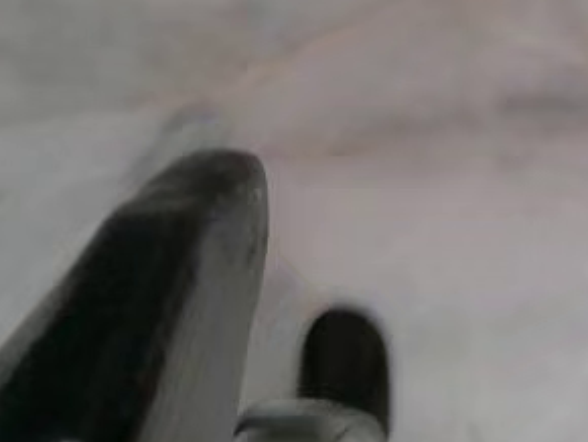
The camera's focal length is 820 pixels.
Question: What's the length of the vector from the point at (1, 240) to the point at (335, 102)? Report lengths in mm. Answer in JSON.
Answer: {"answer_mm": 302}

Question: How distant is the point at (534, 90) from the point at (418, 65)? Report lengths in mm. Answer in JSON.
Answer: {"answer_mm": 102}

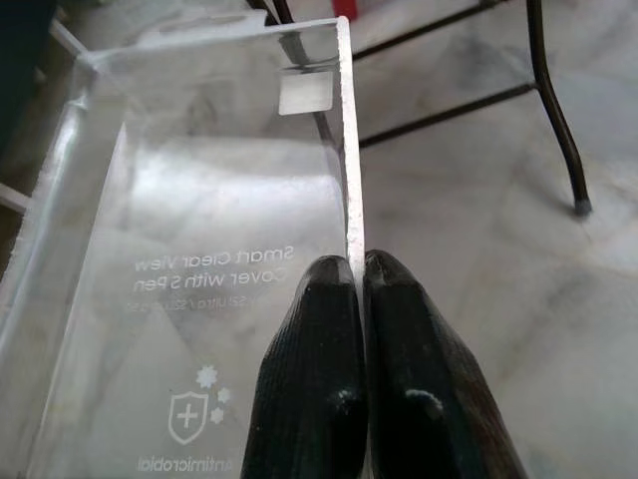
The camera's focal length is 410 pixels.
Question: What's the length of the vector from the point at (36, 332) to the point at (578, 232)? Report lengths in mm. Answer in JSON.
Answer: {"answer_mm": 836}

Question: How distant is the point at (371, 315) from the point at (463, 365)? Report lengths in mm. Answer in JSON.
Answer: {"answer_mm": 18}

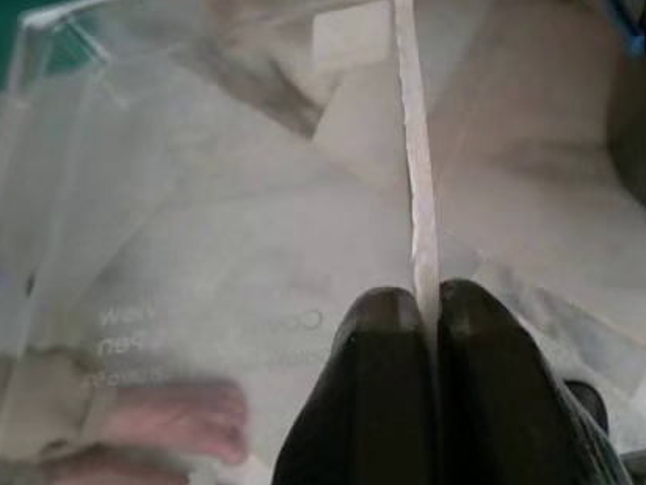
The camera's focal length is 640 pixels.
Question: What's the length of the vector from the point at (151, 51) to the point at (508, 165)? Report lengths in mm. Answer in JSON.
Answer: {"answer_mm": 572}

Question: How distant is the point at (508, 220) from the point at (515, 372)? Report lengths in mm. Answer in JSON.
Answer: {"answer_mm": 641}

